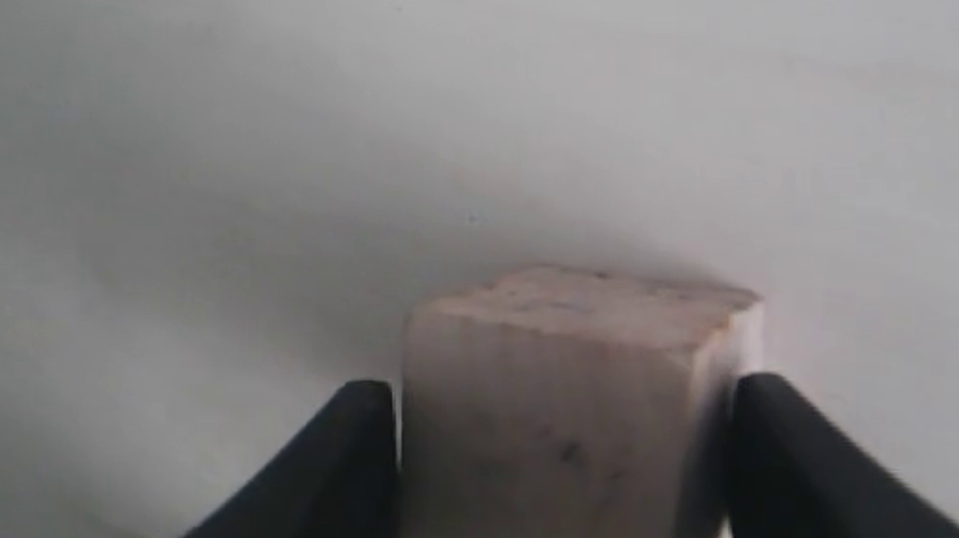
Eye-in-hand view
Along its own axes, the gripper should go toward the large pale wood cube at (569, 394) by 0mm to the right and 15mm up.
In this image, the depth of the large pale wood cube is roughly 106mm.
